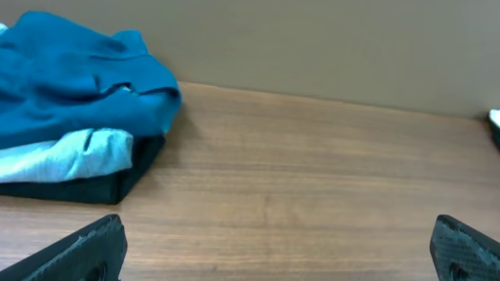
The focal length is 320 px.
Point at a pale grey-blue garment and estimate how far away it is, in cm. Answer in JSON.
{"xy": [90, 153], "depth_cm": 31.1}
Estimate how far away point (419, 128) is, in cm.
65.1
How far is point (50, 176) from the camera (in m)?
0.31
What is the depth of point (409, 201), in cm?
45.5
